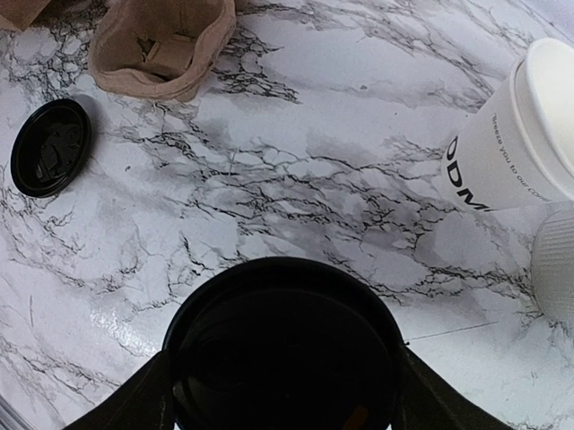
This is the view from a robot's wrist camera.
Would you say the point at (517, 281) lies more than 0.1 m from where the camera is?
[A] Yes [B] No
A
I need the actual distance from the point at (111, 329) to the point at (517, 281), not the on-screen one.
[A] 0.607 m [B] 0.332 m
B
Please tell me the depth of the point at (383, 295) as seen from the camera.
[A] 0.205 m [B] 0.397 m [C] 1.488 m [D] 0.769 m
A
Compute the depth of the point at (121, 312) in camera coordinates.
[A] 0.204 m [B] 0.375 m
A
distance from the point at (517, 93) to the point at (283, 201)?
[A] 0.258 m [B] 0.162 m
B
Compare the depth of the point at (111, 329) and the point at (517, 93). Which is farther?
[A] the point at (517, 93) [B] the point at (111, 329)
B
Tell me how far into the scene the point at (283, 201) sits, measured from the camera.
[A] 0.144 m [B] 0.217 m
B
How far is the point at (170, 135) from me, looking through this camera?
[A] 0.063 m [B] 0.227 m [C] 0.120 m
B
